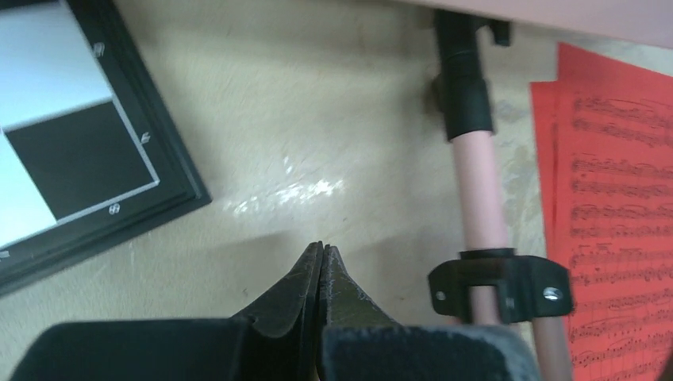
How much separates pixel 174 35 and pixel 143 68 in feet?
0.11

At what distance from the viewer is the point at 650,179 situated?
1.014 feet

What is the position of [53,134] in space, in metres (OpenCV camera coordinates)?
(-0.102, -0.021, 0.120)

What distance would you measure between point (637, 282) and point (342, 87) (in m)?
0.32

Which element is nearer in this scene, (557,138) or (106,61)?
(106,61)

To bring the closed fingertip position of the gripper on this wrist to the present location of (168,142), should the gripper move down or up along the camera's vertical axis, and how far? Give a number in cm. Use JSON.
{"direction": "up", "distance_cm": 4.4}

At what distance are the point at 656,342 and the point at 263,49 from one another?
16.33 inches

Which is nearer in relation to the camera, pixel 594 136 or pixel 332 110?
pixel 332 110

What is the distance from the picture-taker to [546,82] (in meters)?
0.25

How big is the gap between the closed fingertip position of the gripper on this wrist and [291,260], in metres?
0.04

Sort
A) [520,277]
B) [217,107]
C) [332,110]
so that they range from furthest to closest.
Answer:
[332,110] → [217,107] → [520,277]

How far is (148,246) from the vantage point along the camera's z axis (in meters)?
0.15

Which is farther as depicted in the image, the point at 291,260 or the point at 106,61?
the point at 291,260

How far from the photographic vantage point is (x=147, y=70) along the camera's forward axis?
0.13m

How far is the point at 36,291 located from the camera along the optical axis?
13.4 cm

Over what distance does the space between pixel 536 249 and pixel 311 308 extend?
0.23m

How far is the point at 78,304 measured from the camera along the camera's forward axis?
14.0cm

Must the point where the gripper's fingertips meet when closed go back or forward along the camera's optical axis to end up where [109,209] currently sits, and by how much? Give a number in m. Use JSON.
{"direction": "back", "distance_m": 0.022}

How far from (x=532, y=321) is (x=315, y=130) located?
0.14 metres

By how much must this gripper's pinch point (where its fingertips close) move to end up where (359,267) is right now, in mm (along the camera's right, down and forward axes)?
(18, 17, 43)

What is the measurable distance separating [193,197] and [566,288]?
0.17 meters

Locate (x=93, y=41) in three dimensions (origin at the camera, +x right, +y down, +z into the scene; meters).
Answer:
(-0.092, -0.056, 0.124)

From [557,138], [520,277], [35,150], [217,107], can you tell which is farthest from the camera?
[557,138]

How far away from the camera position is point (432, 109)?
0.695ft

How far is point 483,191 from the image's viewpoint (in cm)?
15.8

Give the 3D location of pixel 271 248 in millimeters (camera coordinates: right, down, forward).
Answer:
(-36, 28, 172)

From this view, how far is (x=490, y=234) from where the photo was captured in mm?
154
